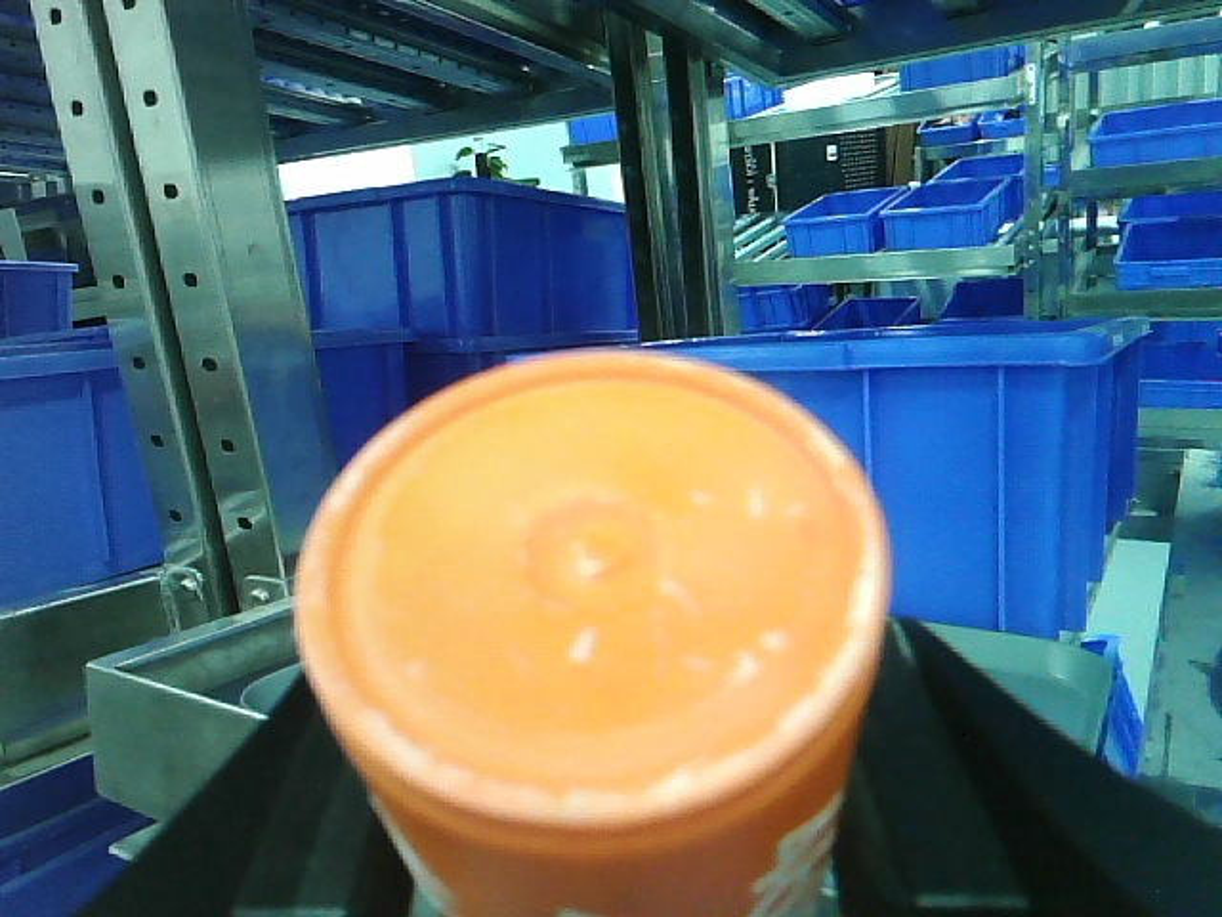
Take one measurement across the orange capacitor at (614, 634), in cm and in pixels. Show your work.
True span ≈ 4.8 cm
Edges: (296, 634), (883, 634)
Span in the image = 883 - 296 = 587 px
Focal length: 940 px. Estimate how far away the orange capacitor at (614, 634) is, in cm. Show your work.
Distance = focal length * true span / span in the image = 940 * 4.8 / 587 = 7.7 cm
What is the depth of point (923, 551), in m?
0.510
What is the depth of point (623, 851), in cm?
6.9
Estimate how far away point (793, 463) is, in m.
0.087
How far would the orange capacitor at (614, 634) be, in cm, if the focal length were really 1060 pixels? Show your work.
Distance = focal length * true span / span in the image = 1060 * 4.8 / 587 = 8.7 cm
